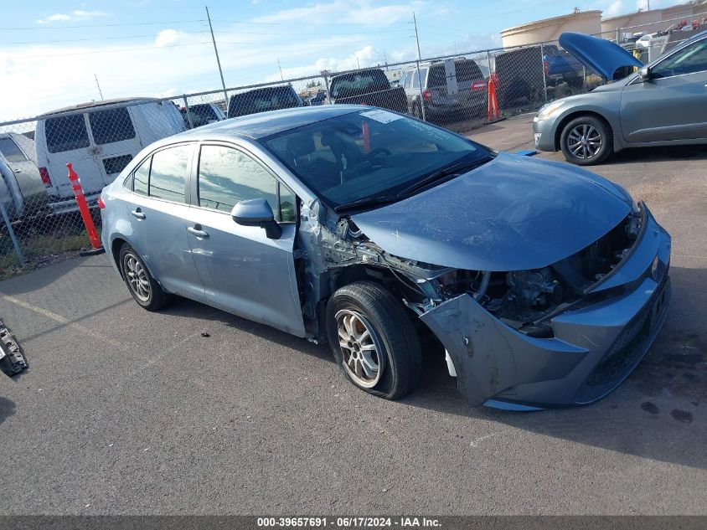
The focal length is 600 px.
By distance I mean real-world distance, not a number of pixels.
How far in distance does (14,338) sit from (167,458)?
10.6 ft

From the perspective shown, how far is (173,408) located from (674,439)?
3.05 metres

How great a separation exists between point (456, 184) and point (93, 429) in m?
2.92

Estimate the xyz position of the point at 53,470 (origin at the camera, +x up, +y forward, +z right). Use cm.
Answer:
(-124, 360, -182)

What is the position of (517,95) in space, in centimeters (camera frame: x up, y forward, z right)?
(530, 1857, 510)

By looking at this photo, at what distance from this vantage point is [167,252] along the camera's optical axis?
5.06 m

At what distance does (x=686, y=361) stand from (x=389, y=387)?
1753 millimetres

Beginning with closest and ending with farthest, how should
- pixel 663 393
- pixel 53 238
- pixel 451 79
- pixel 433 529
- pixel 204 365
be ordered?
pixel 433 529, pixel 663 393, pixel 204 365, pixel 53 238, pixel 451 79

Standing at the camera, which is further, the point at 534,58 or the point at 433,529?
the point at 534,58

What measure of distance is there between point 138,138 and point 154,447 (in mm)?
8267

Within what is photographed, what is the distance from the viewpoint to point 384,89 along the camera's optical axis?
49.7ft

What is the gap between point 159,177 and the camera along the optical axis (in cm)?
517

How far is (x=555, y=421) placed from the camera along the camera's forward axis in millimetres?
3227

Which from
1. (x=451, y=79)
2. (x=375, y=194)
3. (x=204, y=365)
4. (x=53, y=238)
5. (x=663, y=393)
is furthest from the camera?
(x=451, y=79)

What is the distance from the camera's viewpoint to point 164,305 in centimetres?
586

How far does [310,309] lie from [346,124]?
1537 mm

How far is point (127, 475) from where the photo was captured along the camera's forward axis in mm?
3431

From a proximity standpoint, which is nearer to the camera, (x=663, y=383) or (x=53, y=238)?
(x=663, y=383)

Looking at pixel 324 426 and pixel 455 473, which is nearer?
pixel 455 473

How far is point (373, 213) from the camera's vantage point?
363 centimetres

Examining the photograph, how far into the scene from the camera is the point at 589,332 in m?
2.95

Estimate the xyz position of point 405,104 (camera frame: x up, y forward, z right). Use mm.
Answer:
(4188, 15509, 1341)

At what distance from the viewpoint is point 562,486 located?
9.08 ft
